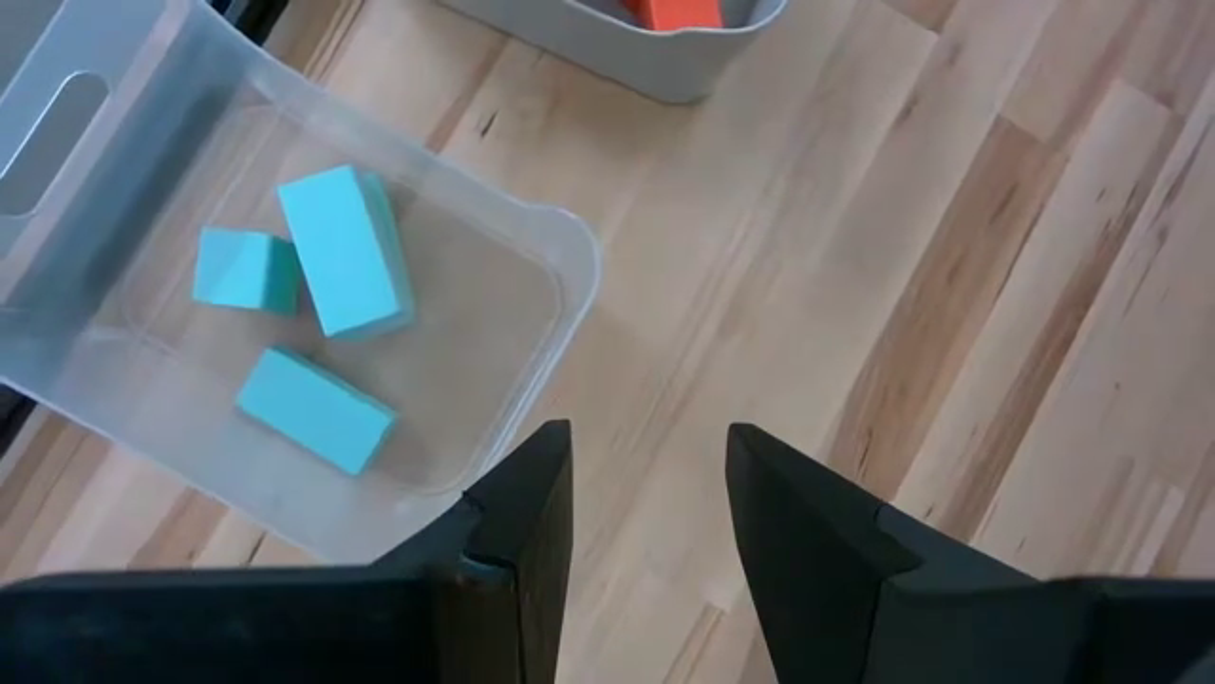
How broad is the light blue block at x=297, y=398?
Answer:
A grasp on the light blue block at x=297, y=398 requires a jaw opening of about 3.1 cm.
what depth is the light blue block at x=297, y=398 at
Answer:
Looking through the camera, the light blue block at x=297, y=398 is about 25.6 cm away.
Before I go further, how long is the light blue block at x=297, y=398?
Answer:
The actual length of the light blue block at x=297, y=398 is close to 6.0 cm.
